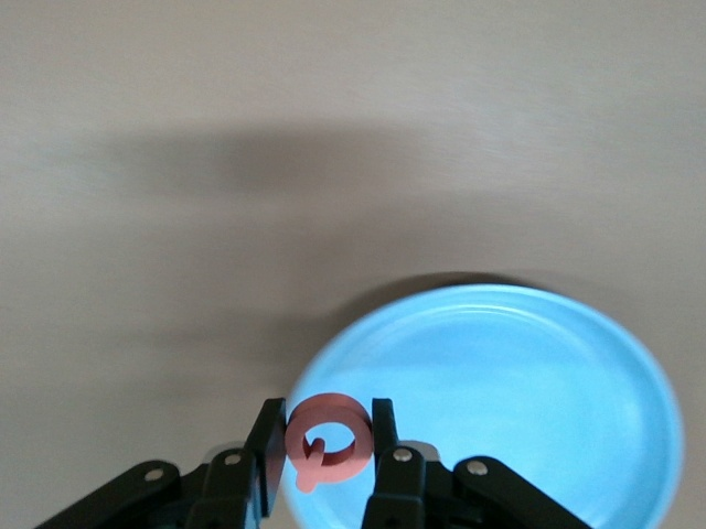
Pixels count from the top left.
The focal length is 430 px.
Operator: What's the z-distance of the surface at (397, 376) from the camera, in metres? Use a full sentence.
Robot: The depth of the surface at (397, 376) is 0.229 m.
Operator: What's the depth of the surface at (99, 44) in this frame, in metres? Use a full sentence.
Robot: Relative to the camera, the surface at (99, 44) sits at a depth of 0.200 m.
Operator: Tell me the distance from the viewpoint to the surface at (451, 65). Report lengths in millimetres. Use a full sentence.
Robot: The z-distance from the camera to the surface at (451, 65) is 194 mm.
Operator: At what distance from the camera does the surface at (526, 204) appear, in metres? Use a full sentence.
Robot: Along the camera's viewing axis, the surface at (526, 204) is 0.208 m out.
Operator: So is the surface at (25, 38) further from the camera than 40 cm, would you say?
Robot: No
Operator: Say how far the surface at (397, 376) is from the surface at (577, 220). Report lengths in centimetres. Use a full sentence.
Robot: Taking depth into account, the surface at (397, 376) and the surface at (577, 220) are 12.1 cm apart.
